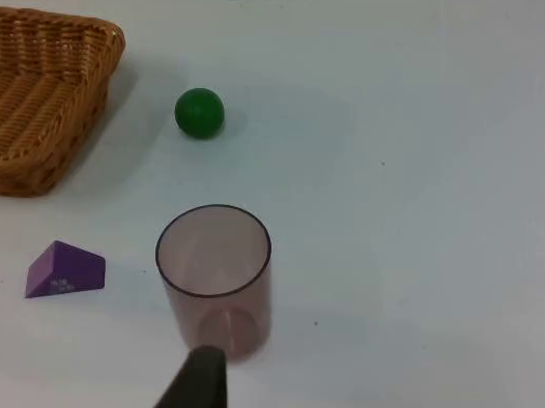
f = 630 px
**Question:** Distance of the translucent mauve cup seen at (x=214, y=280) from the lens, in centimeters?
**Answer:** 43.4 centimeters.

**Question:** the depth at the green ball seen at (x=199, y=113), in centimeters?
**Answer:** 55.4 centimeters.

**Question:** Let me know the depth of the block seen at (x=63, y=269). Give it in centimeters.
**Answer:** 44.9 centimeters.

